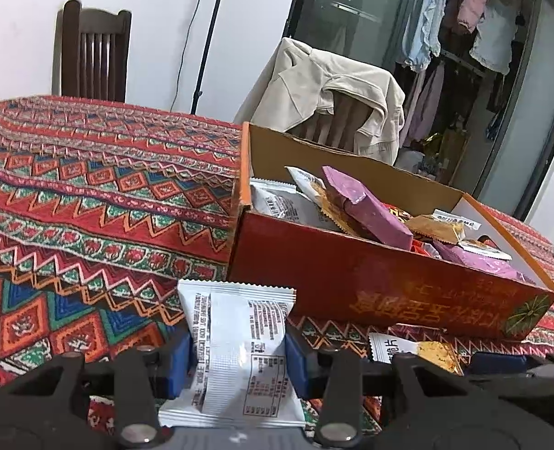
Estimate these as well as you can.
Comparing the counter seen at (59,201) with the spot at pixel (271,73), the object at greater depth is the spot at pixel (271,73).
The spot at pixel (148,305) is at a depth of 196 mm.
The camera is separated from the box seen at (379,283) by 217 mm.
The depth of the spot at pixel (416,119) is 3104 mm.
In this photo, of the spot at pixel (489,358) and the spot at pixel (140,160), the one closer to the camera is the spot at pixel (489,358).
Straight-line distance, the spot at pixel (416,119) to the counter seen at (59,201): 3419 mm.
